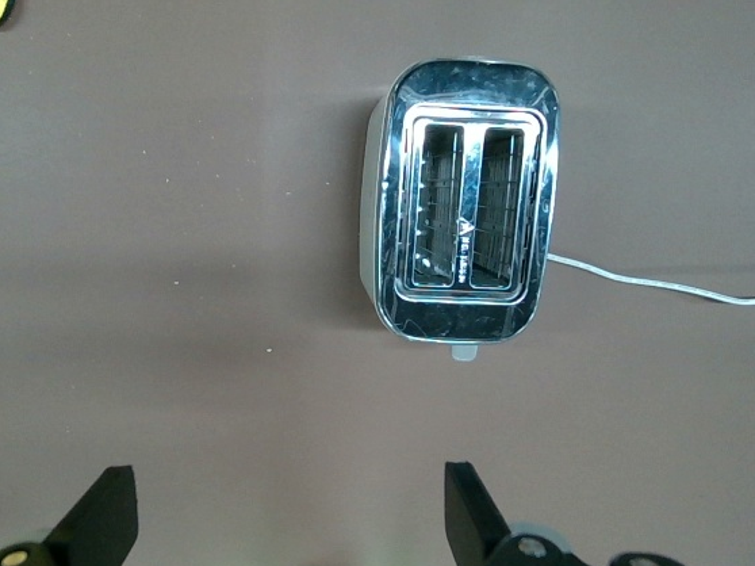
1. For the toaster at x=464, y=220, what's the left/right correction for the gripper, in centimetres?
13.5 centimetres to the right
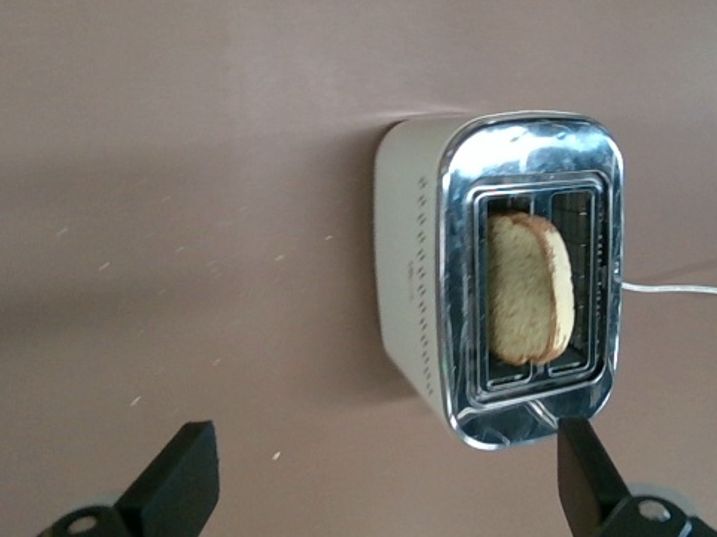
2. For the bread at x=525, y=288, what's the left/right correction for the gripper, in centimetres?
8.1 centimetres to the right
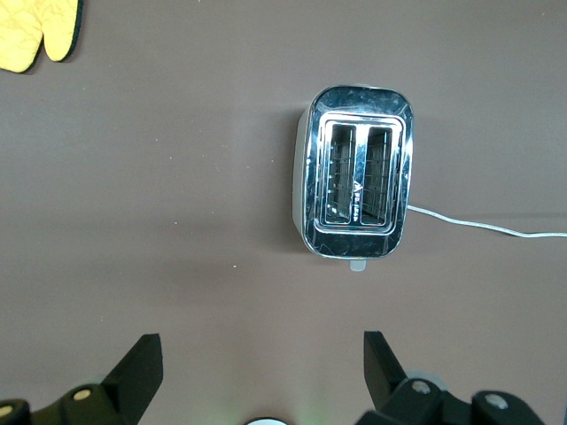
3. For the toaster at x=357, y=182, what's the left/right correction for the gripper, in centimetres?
11.5 centimetres to the right
